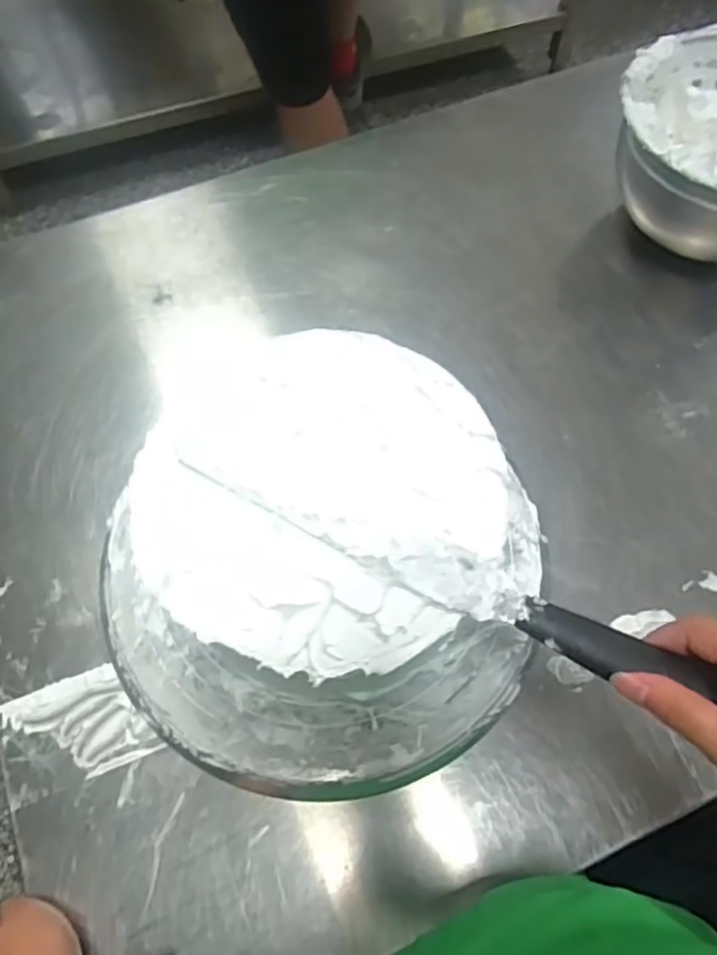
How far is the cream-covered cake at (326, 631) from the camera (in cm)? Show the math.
Endpoints: (320, 330), (320, 801)
True span ≈ 27.9 cm
Span in the image = 801 − 330 = 471 px
Focal length ≈ 680 px
Distance from the camera = focal length × true span ÷ span in the image = 680 × 27.9 ÷ 471 = 40.3 cm
